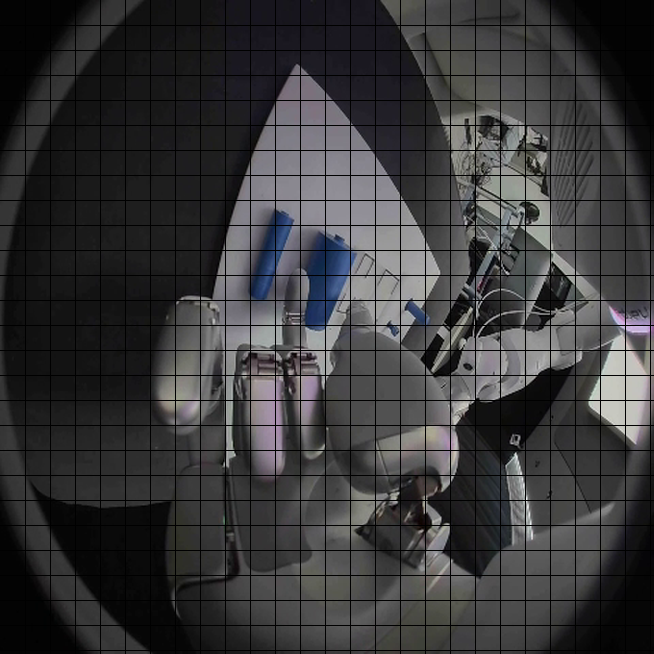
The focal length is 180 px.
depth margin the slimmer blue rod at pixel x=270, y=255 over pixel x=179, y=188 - 44 mm.
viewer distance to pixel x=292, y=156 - 100 mm.
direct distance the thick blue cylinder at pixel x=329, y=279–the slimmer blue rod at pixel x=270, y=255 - 44 mm.
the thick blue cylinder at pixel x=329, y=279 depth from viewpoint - 132 mm.
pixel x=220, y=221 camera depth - 99 mm.
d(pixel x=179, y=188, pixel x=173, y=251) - 31 mm.
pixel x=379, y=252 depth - 196 mm.
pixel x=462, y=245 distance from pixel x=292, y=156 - 466 mm.
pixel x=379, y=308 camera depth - 222 mm.
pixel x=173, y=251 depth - 89 mm.
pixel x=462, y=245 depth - 368 mm.
